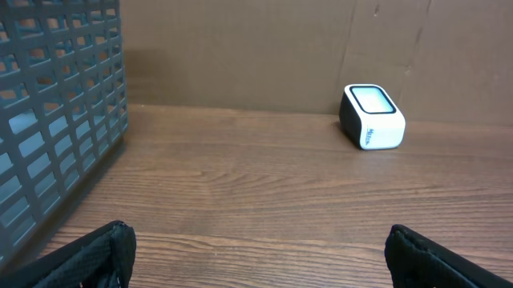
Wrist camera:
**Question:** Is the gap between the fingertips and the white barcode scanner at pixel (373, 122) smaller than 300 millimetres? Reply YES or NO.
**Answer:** NO.

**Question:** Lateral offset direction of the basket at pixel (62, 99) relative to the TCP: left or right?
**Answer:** left

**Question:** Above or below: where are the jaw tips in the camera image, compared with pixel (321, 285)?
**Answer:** Above.

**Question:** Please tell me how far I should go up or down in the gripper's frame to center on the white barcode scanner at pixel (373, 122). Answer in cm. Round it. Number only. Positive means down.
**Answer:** 10

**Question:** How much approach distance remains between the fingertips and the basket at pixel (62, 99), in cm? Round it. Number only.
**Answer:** 18

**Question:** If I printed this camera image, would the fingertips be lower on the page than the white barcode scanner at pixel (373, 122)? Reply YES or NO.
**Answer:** YES.

